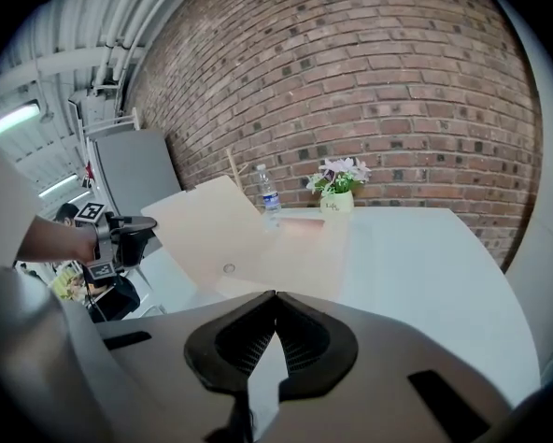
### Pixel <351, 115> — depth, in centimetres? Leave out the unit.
39.3

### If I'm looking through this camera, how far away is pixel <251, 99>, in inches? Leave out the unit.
20.2

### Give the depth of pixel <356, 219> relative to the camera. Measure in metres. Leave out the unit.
0.440

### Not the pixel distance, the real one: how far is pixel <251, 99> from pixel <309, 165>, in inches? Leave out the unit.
16.0

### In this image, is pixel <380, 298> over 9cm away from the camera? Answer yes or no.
yes

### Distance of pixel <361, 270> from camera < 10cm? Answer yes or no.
no

